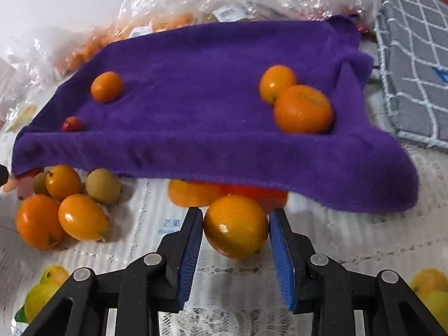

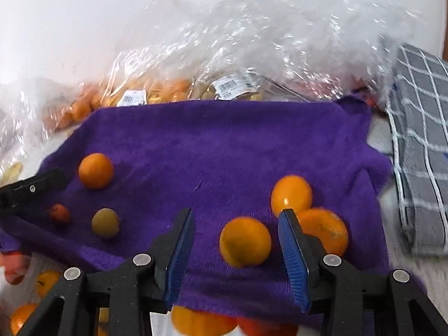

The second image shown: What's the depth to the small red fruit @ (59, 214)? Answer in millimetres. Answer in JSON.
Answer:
{"estimate_mm": 177}
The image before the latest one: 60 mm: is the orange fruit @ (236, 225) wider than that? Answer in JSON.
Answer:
{"estimate": false}
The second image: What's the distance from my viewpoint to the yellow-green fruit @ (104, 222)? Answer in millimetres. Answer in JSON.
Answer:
{"estimate_mm": 168}
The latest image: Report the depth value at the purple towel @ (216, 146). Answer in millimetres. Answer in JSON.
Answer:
{"estimate_mm": 261}
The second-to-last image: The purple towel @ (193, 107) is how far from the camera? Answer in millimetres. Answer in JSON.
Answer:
{"estimate_mm": 213}
